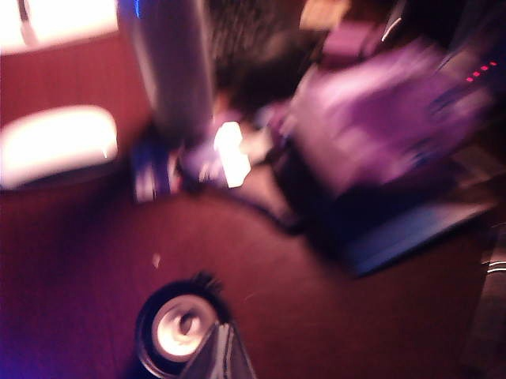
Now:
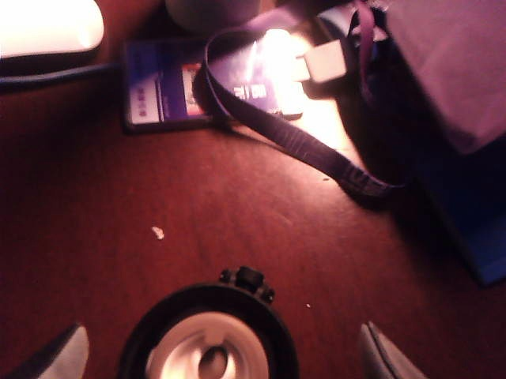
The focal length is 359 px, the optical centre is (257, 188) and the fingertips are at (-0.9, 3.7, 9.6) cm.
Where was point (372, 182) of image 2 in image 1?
[289, 219]
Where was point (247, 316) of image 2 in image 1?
[202, 296]
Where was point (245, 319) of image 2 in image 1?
[201, 298]
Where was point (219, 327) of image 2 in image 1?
[187, 303]
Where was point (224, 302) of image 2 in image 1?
[189, 290]
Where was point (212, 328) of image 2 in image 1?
[183, 303]
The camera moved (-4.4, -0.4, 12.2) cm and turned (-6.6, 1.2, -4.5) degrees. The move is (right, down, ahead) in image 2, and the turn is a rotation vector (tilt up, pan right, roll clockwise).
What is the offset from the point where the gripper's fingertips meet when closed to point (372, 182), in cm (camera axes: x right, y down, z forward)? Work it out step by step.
Same point in image 1: (289, 219)
Lens distortion: small
Corrected for the turn = (289, 219) rotated by (6.6, -1.2, 4.5) degrees = (280, 180)
Parallax in x = 280 - 372 = -92 px
Pixels from centre = 280 - 257 = 23 px
Depth = (focal length · move right - pixels from centre · move ahead) / parallax = (359 · (-4.4) - 23 · 12.2) / (-92) = (-1579.6 - 280.6) / (-92) = -1860.2 / (-92) = 20.2 cm
Right of the camera = (x - centre x) · depth / focal length = (372 - 257) · 20.2 / 359 = 6.5 cm
Down from the camera = (y - centre y) · depth / focal length = (182 - 188) · 20.2 / 359 = -0.3 cm
Offset = (right, down, depth) - fingertips = (6.5, -0.3, 20.2) - (-0.9, 3.7, 9.6) = (7.4, -4.0, 10.6) cm
Would the fingertips close on that exact spot? no
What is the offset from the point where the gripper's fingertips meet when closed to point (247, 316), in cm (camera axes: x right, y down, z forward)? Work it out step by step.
Same point in image 1: (202, 296)
Lens distortion: small
Corrected for the turn = (202, 296) rotated by (6.6, -1.2, 4.5) degrees = (189, 248)
Parallax in y = 248 - 316 = -68 px
Pixels from centre = 248 - 188 = 60 px
Depth = (focal length · move down - pixels from centre · move ahead) / parallax = (359 · (-0.4) - 60 · 12.2) / (-68) = (-143.6 - 732) / (-68) = -875.6 / (-68) = 12.9 cm
Right of the camera = (x - centre x) · depth / focal length = (247 - 257) · 12.9 / 359 = -0.4 cm
Down from the camera = (y - centre y) · depth / focal length = (316 - 188) · 12.9 / 359 = 4.6 cm
Offset = (right, down, depth) - fingertips = (-0.4, 4.6, 12.9) - (-0.9, 3.7, 9.6) = (0.5, 0.9, 3.3) cm
Would the fingertips close on that exact spot? no
